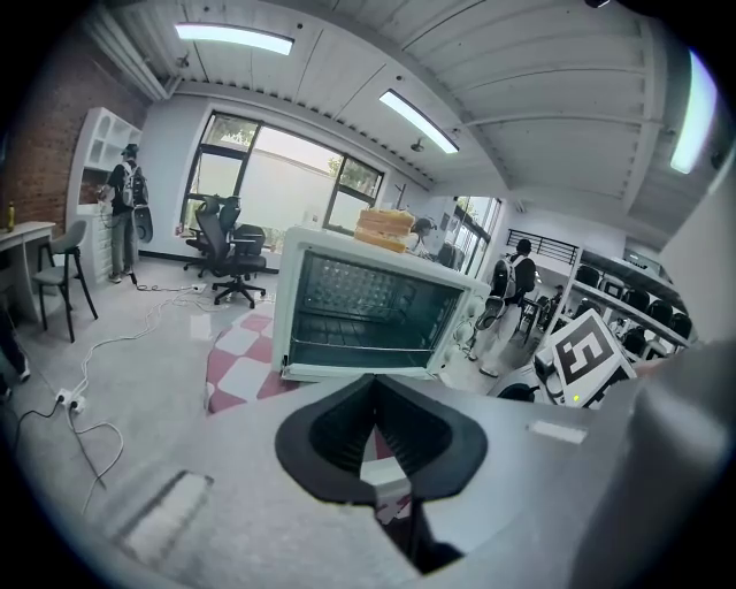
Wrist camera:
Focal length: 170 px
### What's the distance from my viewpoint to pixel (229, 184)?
The z-distance from the camera to pixel (229, 184) is 2.10 metres.

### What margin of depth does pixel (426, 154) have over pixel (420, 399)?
The front-to-back separation from pixel (420, 399) back to pixel (426, 154) is 2.57 metres.

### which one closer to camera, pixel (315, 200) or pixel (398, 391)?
Comparing how far pixel (315, 200) and pixel (398, 391) are from the camera, the nearer is pixel (398, 391).

